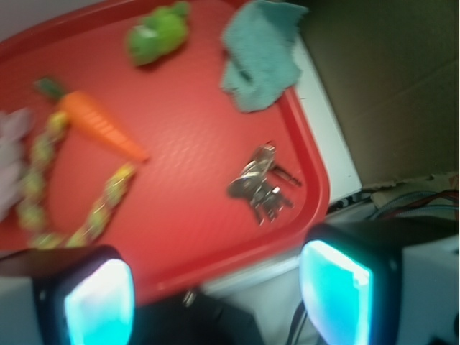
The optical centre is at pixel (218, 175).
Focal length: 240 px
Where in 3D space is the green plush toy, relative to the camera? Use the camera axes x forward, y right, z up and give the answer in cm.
21.4, -5.2, 13.4
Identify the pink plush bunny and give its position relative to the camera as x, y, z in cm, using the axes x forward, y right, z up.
21.6, -19.9, 5.0
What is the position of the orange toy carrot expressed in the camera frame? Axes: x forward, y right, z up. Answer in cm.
21.1, -11.8, 5.4
